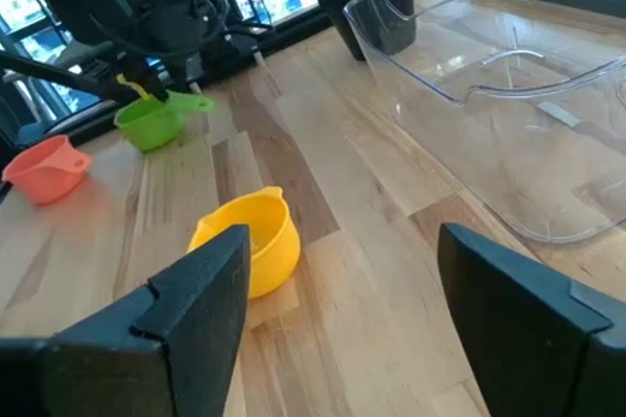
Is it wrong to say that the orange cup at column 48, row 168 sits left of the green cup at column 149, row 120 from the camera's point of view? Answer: no
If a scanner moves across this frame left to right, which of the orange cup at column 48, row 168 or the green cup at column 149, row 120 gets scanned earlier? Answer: the orange cup
